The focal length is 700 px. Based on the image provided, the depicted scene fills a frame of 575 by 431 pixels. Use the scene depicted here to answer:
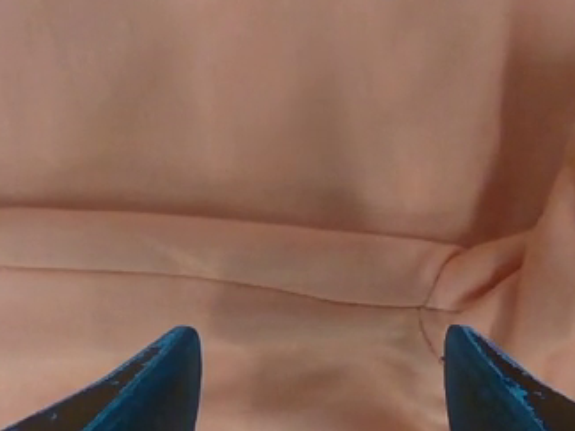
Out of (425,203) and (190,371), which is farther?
(425,203)

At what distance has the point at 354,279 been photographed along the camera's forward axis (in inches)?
6.59

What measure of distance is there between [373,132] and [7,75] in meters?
0.082

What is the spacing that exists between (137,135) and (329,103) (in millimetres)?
44

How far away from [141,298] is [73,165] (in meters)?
0.035

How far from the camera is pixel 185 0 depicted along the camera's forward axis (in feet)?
0.506

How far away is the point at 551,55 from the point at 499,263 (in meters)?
0.049

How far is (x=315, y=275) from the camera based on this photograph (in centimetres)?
16.7

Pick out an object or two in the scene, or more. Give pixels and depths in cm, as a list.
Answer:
- t-shirt (217,80): 15.8 cm

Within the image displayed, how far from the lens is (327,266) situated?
0.167 metres

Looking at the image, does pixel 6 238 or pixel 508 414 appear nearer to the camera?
pixel 508 414

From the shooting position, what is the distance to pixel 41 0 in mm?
154

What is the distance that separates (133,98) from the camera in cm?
15.9

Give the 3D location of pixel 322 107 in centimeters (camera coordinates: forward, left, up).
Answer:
(15.9, -0.8, 2.4)

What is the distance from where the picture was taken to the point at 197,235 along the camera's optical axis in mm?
166

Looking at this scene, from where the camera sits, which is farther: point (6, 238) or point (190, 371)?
point (6, 238)

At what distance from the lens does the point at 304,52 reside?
0.156 m

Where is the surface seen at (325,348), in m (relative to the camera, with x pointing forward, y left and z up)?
(0.172, -0.010, -0.033)
